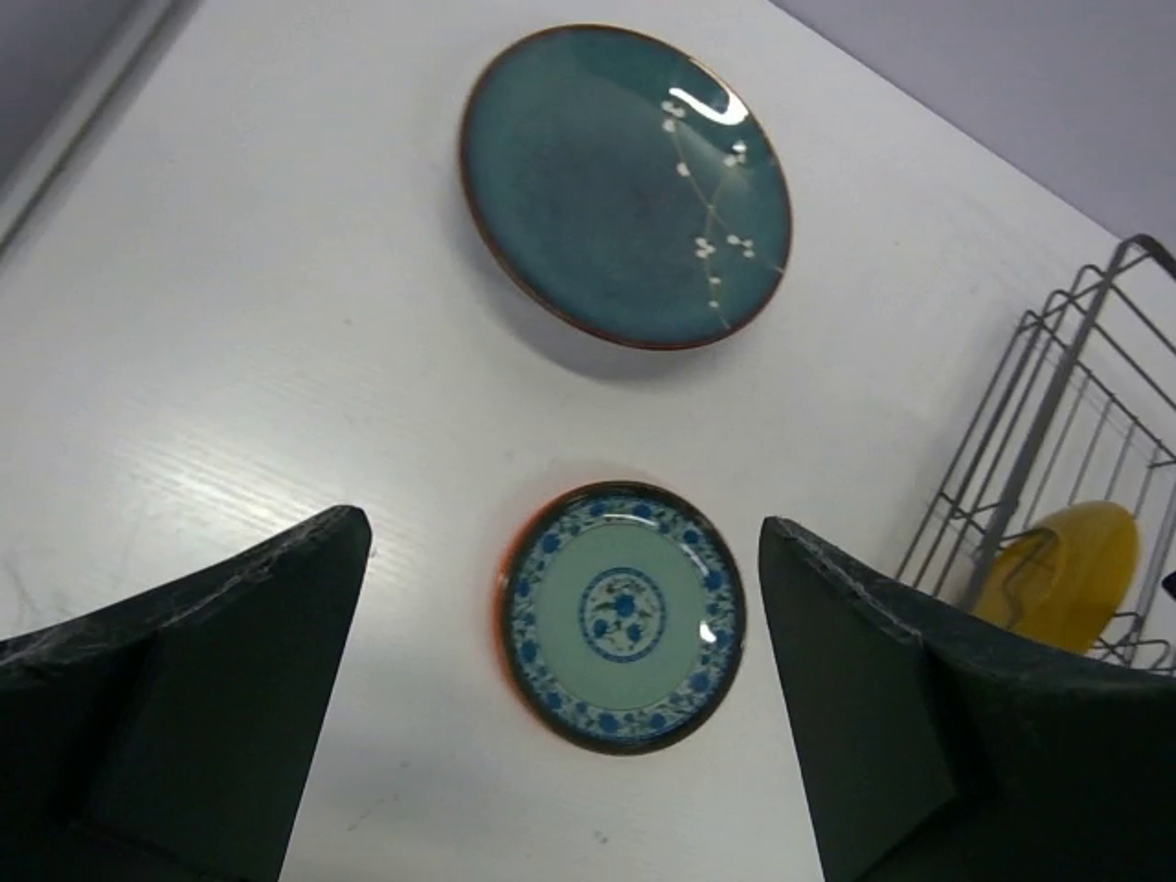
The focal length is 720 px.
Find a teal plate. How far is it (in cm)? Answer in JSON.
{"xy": [625, 184], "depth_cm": 44.6}
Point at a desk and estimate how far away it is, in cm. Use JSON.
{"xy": [276, 331], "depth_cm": 38.6}
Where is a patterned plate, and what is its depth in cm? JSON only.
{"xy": [625, 616], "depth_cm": 41.6}
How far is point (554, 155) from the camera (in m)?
0.428
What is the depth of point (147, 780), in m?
0.079
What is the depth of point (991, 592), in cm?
43.7
